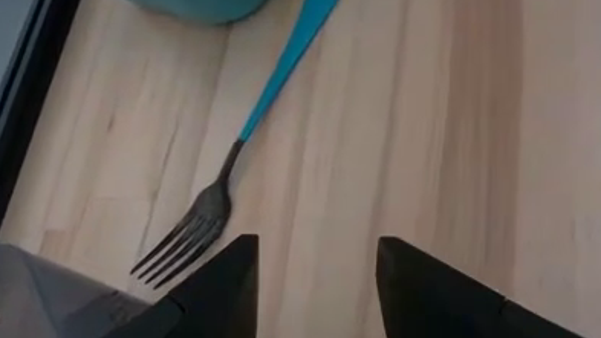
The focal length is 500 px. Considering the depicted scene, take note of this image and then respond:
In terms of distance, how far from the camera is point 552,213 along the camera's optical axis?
6.96 inches

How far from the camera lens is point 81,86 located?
300 millimetres

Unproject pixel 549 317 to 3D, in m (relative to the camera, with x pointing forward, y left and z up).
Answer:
(0.166, -0.083, -0.049)

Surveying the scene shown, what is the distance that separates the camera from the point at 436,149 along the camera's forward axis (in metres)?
0.201

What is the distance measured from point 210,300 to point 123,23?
277mm

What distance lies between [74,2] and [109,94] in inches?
3.53

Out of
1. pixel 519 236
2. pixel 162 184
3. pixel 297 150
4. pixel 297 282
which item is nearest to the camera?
pixel 519 236

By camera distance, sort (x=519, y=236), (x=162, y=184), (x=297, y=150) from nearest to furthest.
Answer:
1. (x=519, y=236)
2. (x=297, y=150)
3. (x=162, y=184)

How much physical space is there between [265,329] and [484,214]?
0.097 m

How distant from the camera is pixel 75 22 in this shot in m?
0.327

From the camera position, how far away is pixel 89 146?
0.280 m

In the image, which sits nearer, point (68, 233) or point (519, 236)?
point (519, 236)

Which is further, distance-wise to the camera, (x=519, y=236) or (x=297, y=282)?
(x=297, y=282)

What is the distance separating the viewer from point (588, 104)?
18.6 centimetres

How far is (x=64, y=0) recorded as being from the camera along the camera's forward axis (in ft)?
1.066

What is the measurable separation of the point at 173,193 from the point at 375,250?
0.106 metres

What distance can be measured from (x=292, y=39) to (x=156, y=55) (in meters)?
0.087

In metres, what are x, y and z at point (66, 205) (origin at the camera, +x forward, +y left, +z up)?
(0.270, 0.130, -0.020)

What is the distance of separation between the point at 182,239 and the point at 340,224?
0.075m

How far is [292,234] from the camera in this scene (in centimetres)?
21.2

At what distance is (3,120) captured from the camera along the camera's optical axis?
29.3 centimetres

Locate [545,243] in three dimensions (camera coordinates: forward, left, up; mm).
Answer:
(175, -85, -26)

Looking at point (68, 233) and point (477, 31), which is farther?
point (68, 233)
